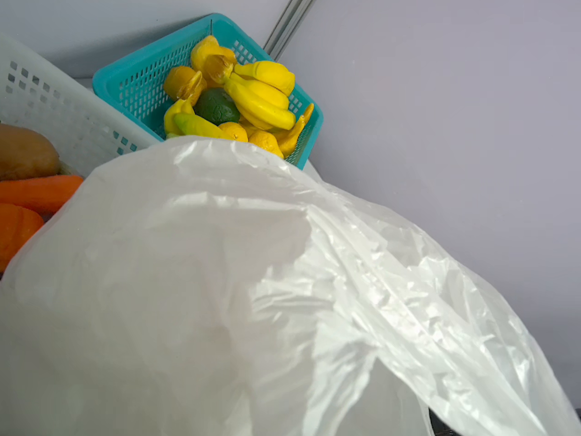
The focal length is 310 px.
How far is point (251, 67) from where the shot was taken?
48.3cm

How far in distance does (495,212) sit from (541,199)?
0.07 m

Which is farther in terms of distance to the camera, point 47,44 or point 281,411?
point 47,44

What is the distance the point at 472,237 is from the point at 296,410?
0.67 metres

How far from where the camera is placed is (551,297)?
589 mm

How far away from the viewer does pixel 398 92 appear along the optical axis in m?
0.63

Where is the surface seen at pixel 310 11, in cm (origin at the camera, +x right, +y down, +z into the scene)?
(4.2, -41.1, 67.6)

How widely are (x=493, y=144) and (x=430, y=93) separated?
145 millimetres

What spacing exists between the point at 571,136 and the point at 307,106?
17.66 inches

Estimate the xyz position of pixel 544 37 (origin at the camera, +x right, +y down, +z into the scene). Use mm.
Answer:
(395, -261, 483)

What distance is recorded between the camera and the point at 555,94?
0.50 m

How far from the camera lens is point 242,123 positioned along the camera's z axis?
1.704ft

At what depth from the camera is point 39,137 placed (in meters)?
0.33

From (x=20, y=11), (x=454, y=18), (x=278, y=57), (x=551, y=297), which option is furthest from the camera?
(x=278, y=57)

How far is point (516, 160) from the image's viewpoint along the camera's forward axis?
552mm

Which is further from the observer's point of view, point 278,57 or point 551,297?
point 278,57

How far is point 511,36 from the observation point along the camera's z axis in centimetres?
50.5
